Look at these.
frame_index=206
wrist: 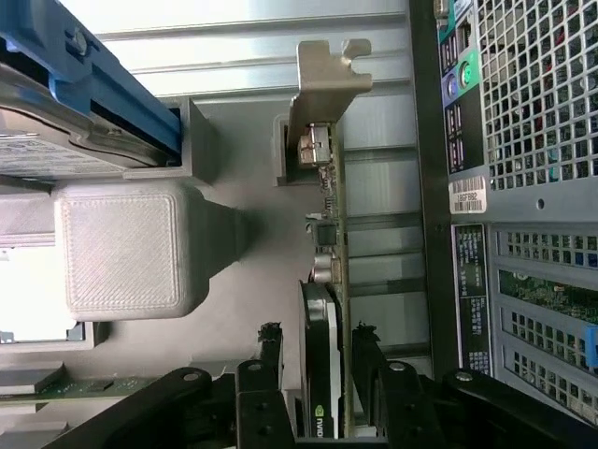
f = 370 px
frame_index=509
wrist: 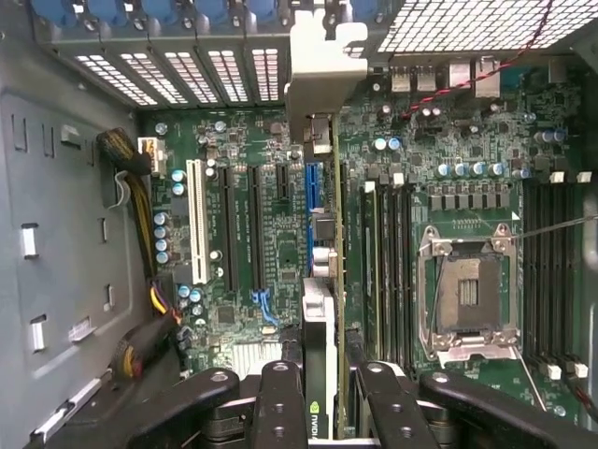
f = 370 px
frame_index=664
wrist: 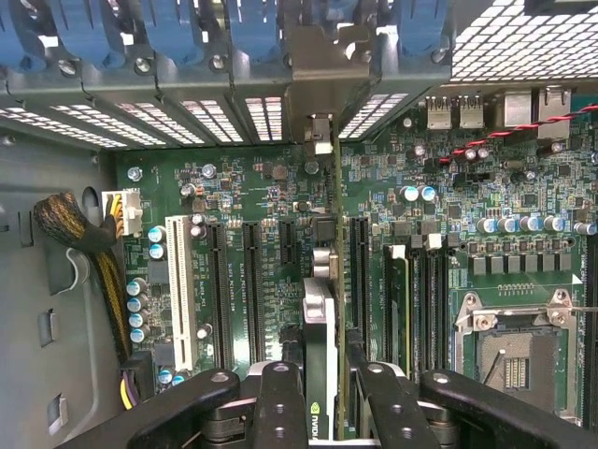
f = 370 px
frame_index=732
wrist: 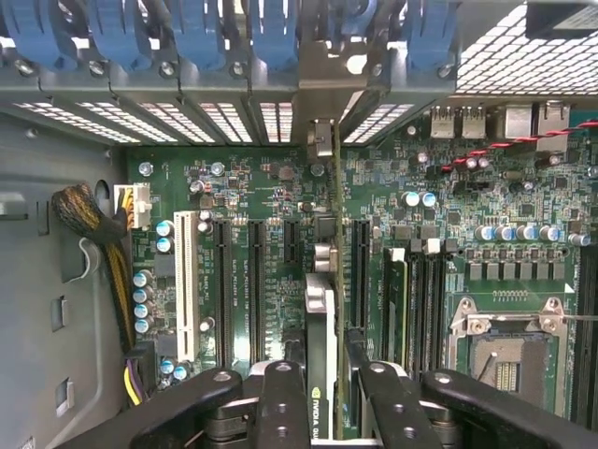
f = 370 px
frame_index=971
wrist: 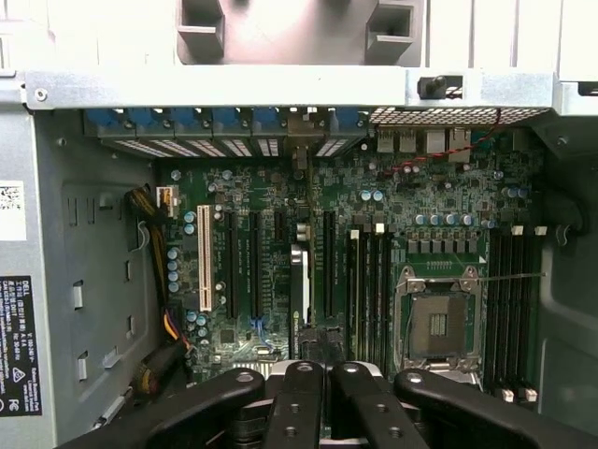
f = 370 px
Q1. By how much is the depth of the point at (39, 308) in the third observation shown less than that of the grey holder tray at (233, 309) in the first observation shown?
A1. 67 mm

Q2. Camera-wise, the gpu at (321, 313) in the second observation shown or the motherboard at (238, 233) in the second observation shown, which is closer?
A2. the gpu

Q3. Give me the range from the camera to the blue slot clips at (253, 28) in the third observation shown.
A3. 88 mm

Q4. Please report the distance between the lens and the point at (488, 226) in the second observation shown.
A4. 276 mm

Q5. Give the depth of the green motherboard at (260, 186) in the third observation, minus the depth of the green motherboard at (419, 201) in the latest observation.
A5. -100 mm

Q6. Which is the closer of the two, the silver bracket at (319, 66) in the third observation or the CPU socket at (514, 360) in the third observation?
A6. the silver bracket

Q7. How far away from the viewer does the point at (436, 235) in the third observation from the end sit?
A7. 198 mm

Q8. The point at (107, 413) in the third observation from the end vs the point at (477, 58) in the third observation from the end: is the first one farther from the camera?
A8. yes

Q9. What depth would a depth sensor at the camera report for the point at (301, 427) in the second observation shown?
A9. 76 mm

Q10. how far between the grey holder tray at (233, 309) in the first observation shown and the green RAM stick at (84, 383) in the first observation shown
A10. 93 mm

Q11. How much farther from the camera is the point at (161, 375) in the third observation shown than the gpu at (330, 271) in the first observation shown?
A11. 65 mm

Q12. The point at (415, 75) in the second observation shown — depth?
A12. 254 mm

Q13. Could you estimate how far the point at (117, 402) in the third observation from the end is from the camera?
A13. 209 mm

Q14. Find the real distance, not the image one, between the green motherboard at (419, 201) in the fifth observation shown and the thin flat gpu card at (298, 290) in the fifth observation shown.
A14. 140 mm

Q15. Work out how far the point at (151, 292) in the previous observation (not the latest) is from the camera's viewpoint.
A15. 218 mm

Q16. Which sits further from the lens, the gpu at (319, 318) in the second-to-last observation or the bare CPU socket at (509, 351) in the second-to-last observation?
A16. the bare CPU socket

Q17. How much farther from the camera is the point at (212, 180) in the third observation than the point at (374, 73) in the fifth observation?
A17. 56 mm

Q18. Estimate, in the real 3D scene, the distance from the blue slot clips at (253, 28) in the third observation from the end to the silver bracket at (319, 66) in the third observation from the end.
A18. 20 mm

